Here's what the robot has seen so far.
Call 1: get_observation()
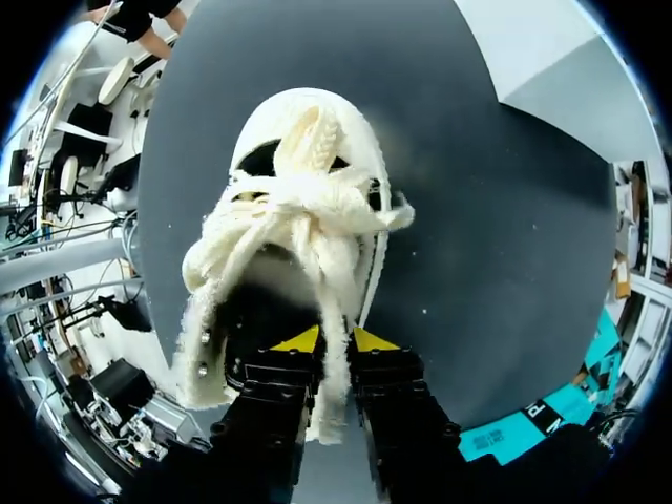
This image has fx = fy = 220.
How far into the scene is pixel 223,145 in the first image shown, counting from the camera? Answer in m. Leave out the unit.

0.149

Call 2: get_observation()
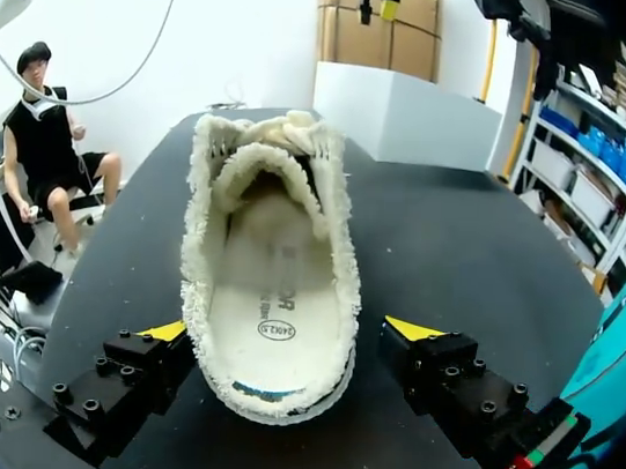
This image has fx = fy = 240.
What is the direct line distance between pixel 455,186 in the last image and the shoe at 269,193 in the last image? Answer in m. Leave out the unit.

0.317

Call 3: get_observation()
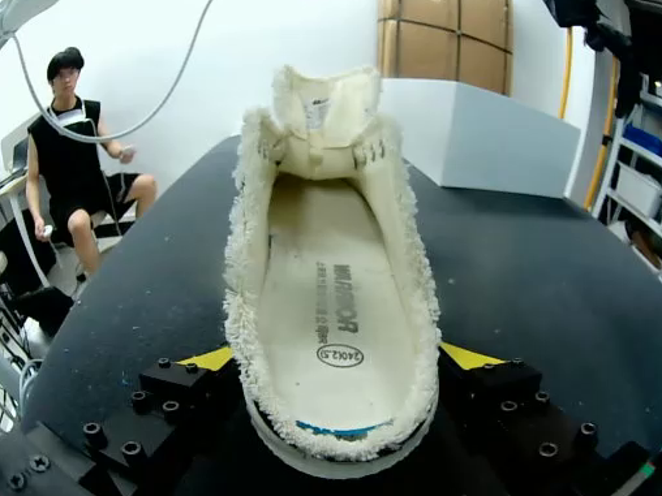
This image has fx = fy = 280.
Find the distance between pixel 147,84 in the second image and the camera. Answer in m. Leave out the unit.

1.008

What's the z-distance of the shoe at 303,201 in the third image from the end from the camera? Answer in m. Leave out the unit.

0.082

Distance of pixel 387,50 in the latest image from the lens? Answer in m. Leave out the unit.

1.076

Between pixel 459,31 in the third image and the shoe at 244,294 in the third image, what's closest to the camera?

shoe at 244,294 in the third image

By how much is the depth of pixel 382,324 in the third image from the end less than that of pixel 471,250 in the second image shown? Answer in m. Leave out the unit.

0.053

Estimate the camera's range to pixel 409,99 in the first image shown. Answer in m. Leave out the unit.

0.137

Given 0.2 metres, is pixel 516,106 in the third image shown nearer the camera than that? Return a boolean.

False

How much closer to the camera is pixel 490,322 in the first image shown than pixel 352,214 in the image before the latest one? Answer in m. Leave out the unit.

0.079

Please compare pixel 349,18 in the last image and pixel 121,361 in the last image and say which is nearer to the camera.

pixel 121,361 in the last image

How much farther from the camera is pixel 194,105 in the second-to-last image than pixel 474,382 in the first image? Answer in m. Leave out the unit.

1.021

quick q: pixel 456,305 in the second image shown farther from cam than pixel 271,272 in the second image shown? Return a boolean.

True

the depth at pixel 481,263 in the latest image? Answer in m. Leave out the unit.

0.198

